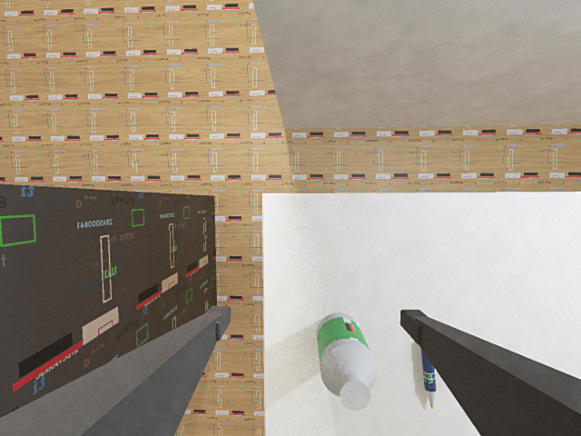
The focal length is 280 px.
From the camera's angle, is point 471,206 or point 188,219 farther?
point 188,219

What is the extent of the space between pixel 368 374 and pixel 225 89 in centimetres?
105.2

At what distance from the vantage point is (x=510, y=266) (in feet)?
1.28

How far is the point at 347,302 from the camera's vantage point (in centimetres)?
40.1

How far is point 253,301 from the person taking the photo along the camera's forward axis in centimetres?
110.9

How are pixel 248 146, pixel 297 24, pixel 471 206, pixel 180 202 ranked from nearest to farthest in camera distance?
pixel 471 206
pixel 297 24
pixel 180 202
pixel 248 146

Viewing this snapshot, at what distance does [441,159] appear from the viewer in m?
1.05

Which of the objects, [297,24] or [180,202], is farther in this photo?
[180,202]

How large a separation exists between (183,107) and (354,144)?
65.7 cm

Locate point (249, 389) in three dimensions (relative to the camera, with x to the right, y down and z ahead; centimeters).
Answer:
(-16.4, 68.0, 113.1)

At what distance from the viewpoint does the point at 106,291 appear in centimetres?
48.7

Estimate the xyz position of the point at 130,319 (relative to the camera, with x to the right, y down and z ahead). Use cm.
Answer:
(-31.1, 19.7, 55.3)

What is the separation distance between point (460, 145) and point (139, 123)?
120.3 cm

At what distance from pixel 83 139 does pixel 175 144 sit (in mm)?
360

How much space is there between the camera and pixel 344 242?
1.301ft

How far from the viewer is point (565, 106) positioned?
32.51 inches

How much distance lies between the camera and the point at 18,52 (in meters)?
1.09
